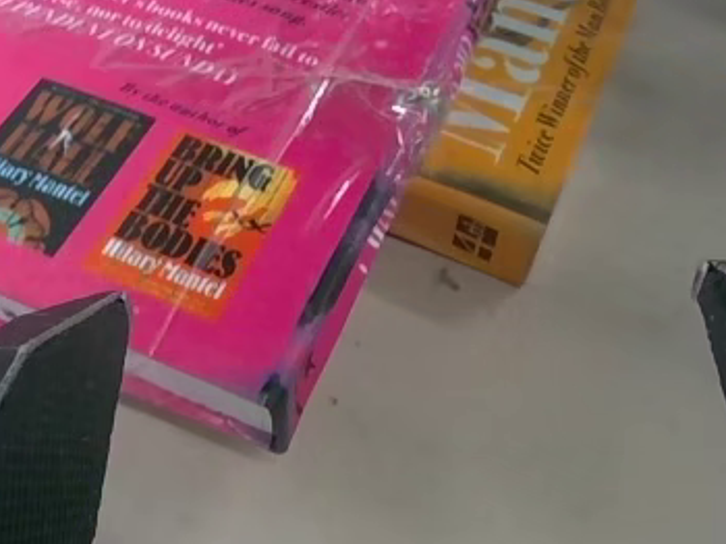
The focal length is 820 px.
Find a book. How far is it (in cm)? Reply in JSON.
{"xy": [478, 204], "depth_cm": 18.9}
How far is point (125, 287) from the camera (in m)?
0.160
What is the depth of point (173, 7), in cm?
20.1
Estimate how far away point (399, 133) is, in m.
0.189
